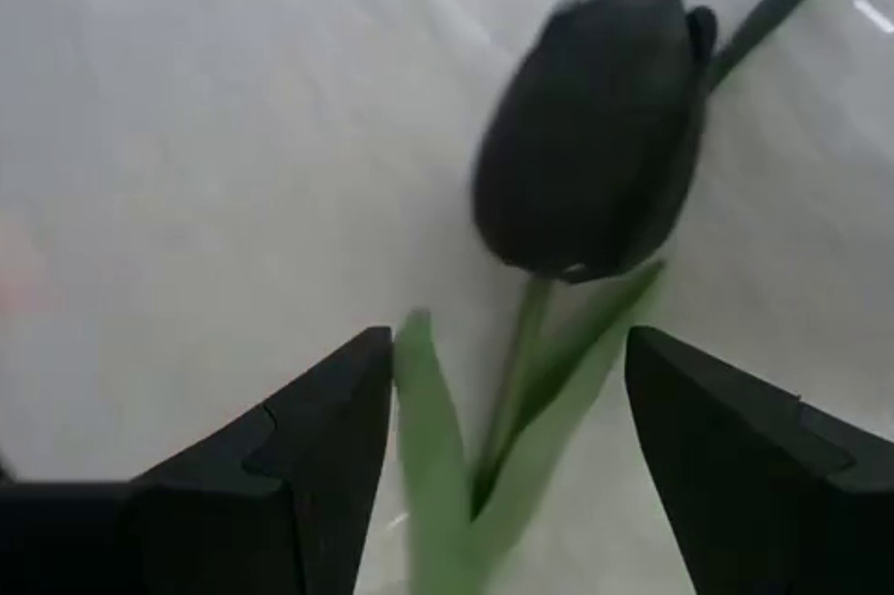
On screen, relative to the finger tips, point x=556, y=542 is lower.
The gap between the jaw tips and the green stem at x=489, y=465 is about 4.6 cm.
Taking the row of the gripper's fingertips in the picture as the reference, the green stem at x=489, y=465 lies below it.
